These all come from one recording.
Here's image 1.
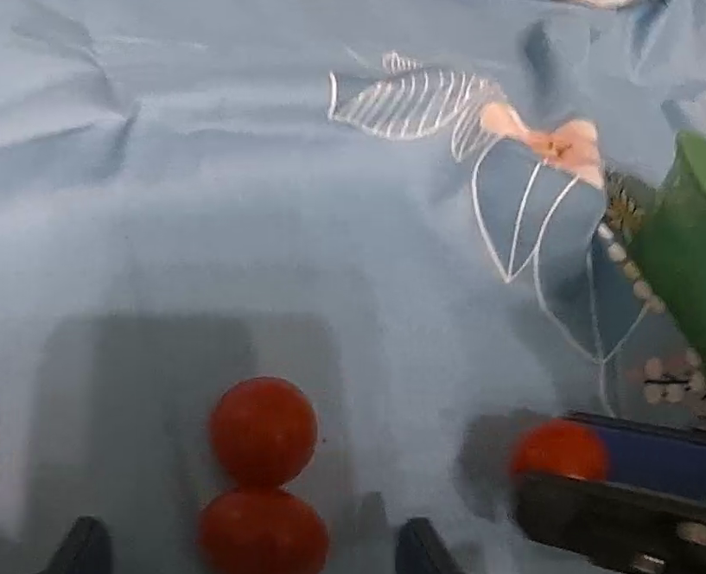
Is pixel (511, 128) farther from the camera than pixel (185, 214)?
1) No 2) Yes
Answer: 2
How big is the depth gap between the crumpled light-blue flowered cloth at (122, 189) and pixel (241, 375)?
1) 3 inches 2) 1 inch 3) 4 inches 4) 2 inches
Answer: 2
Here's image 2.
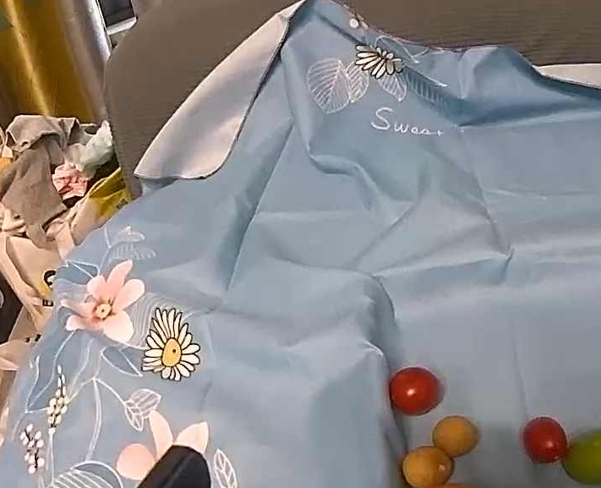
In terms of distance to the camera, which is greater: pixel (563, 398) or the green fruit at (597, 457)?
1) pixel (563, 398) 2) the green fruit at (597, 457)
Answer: 1
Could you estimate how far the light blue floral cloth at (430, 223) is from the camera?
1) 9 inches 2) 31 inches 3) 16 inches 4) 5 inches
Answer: 3
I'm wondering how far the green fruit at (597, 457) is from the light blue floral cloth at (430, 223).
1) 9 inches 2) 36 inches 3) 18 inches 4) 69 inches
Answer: 1
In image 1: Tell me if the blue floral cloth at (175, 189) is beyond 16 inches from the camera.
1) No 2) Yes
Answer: 1
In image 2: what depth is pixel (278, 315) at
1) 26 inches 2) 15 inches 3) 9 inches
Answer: 2
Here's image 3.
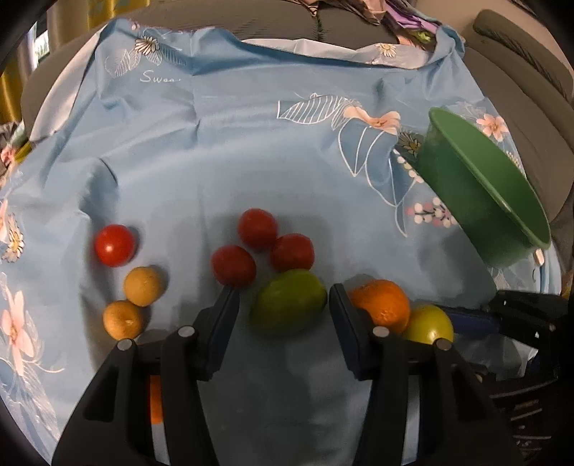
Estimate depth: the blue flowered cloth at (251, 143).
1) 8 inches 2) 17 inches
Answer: 1
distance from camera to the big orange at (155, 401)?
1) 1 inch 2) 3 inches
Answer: 2
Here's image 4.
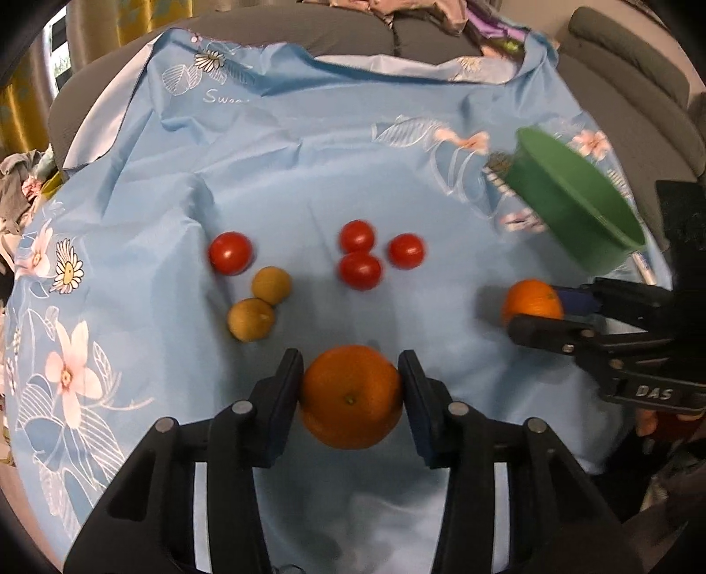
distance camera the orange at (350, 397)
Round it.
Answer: 4 inches
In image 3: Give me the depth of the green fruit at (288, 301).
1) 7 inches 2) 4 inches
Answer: 2
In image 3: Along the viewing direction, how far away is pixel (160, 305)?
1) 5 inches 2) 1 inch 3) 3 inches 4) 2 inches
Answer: 1
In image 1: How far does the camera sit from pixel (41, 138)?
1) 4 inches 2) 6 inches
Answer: 2
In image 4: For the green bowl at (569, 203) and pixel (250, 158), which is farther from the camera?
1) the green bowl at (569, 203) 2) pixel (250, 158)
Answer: 2
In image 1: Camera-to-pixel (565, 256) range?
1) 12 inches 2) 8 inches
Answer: 2
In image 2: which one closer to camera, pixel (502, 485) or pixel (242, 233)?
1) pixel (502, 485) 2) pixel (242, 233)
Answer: 1
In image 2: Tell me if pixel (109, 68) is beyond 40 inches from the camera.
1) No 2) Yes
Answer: 1
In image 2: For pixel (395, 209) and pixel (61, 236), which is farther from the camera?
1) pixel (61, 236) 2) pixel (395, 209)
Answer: 1
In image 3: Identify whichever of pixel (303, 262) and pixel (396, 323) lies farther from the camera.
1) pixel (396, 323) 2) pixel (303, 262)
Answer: 2
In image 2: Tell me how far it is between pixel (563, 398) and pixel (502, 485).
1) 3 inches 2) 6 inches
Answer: 1
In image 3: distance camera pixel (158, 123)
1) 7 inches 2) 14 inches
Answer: 1
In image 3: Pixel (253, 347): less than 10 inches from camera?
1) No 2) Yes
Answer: 2
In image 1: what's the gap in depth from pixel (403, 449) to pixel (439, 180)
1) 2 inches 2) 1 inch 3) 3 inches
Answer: 3
